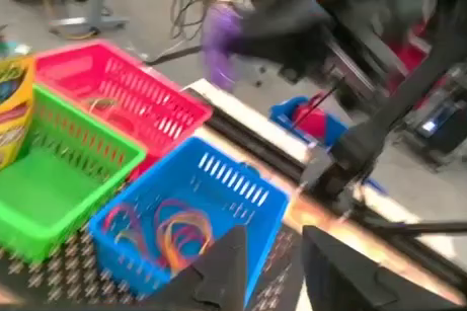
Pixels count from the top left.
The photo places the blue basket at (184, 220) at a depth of 30 centimeters.
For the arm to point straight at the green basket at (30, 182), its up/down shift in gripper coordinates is 3 centimeters down.
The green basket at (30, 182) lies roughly 24 centimeters from the fingertips.
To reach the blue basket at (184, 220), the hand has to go left.
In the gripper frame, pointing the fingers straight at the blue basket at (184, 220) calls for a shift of 7 centimeters left and 8 centimeters down.
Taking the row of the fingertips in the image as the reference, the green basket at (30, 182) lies above it.
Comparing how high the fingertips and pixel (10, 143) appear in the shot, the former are lower.
